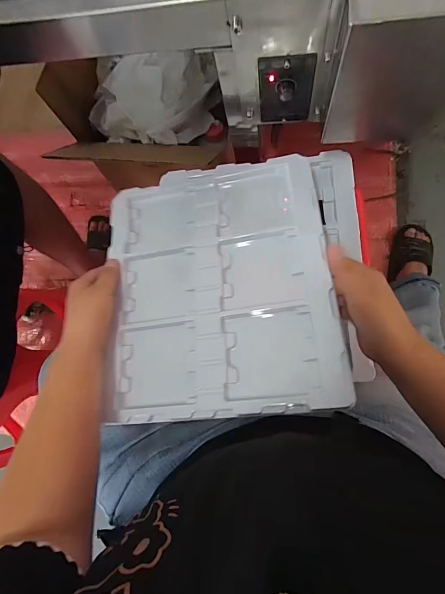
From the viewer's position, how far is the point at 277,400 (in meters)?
0.340

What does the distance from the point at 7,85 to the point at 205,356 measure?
4.328 feet

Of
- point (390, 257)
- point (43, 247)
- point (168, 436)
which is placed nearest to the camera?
point (168, 436)

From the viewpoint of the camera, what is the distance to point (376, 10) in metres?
0.260

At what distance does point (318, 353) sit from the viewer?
13.51 inches

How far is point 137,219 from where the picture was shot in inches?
18.53

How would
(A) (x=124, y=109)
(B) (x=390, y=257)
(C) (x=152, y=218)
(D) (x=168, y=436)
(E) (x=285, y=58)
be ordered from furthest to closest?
(B) (x=390, y=257), (A) (x=124, y=109), (C) (x=152, y=218), (D) (x=168, y=436), (E) (x=285, y=58)

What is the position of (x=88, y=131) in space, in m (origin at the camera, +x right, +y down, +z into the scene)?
(-0.326, -0.404, 0.818)

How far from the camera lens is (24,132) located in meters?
1.162

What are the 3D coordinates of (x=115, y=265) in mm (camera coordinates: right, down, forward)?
(-140, -42, 440)

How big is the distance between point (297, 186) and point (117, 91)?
1.815 feet

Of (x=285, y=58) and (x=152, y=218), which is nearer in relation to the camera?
(x=285, y=58)

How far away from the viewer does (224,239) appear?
424 millimetres

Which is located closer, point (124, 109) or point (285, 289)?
point (285, 289)

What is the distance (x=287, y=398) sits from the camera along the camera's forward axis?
1.111ft

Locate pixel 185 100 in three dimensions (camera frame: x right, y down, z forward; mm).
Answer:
(-82, -437, 749)

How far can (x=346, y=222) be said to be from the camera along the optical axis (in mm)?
463

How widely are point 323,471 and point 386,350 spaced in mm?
126

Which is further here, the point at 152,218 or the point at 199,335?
the point at 152,218

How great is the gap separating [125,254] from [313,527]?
369 millimetres

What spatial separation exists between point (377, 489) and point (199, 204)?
0.372 metres

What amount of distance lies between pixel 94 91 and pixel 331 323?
822 mm

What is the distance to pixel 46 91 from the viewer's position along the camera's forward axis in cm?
69.2
